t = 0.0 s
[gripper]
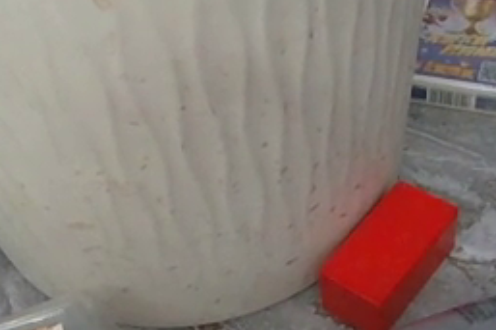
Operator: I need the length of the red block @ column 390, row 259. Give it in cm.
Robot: I make the red block @ column 390, row 259 about 6.8 cm.
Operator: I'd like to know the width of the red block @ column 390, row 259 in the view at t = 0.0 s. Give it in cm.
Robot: Just about 3.9 cm.
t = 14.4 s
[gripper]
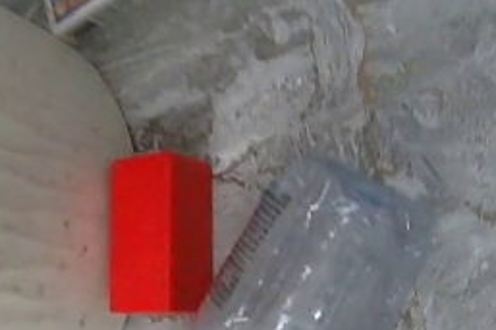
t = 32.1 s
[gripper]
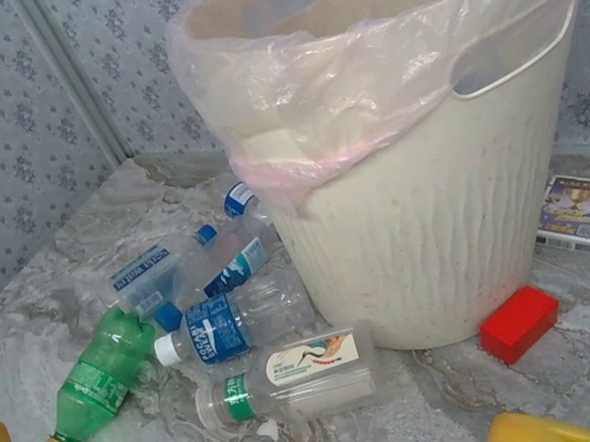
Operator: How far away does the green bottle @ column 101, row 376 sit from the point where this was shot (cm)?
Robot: Around 47.5 cm.
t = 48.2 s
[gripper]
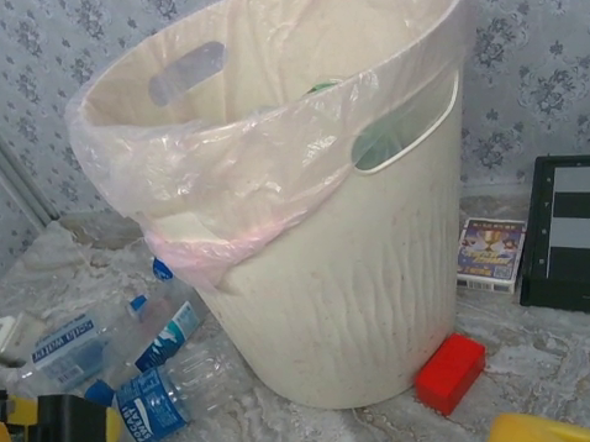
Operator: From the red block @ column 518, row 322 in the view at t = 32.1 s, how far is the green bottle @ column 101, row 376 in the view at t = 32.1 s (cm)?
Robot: That's roughly 37.9 cm.
